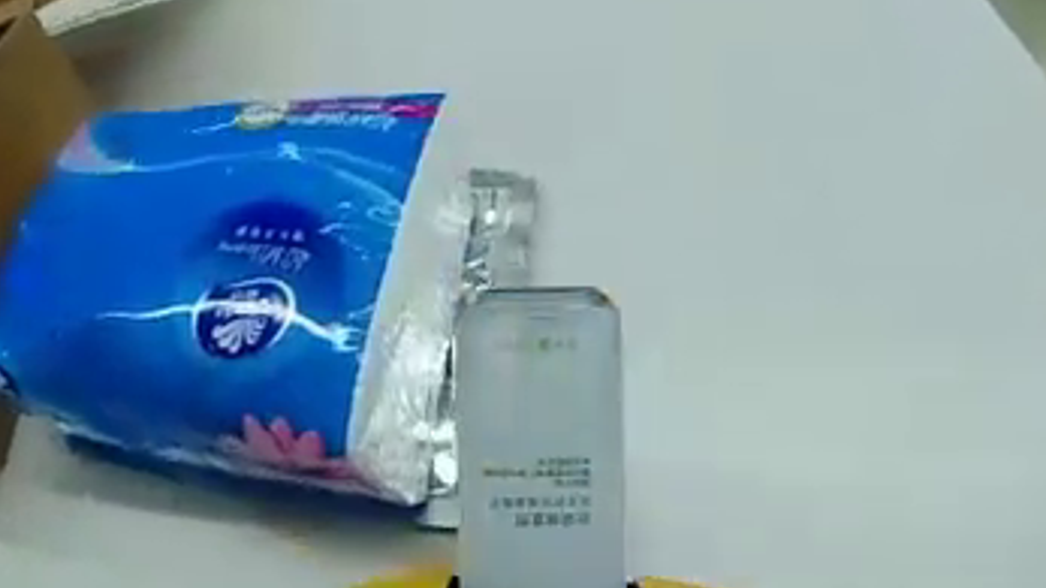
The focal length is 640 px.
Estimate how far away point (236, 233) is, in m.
0.131
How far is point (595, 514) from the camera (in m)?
0.099
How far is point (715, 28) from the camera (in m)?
0.259
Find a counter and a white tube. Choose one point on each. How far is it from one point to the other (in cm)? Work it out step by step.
Counter: pixel (839, 167), depth: about 21.1 cm
White tube: pixel (544, 499), depth: about 10.0 cm
Difference in the image plane: about 14.1 cm
Depth difference = 21.1 - 10.0 = 11.1 cm
Distance = sqrt(difference in the image plane^2 + depth difference^2) = sqrt(14.1^2 + 11.1^2) = 17.9 cm
